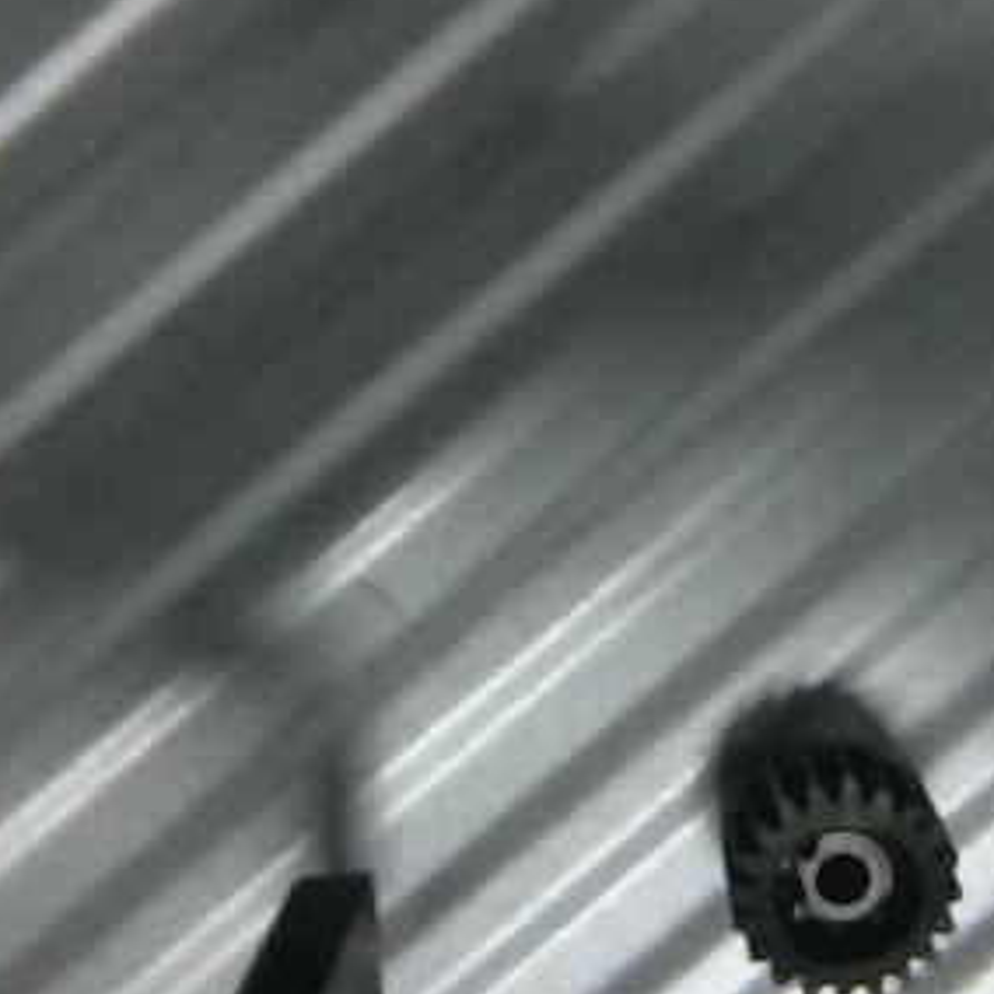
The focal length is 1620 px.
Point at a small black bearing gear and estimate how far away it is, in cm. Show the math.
Location: (834, 841)
Endpoints: (756, 709), (890, 978)
Size in pixels = sqrt((890 - 756)^2 + (978 - 709)^2) = 301 px
Physical size: about 2.7 cm
Distance from the camera = focal length * physical size / size in pixels = 1620 * 2.7 / 301 = 14.5 cm
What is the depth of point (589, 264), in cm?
14.8
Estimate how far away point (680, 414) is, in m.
0.150
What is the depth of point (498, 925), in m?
0.155
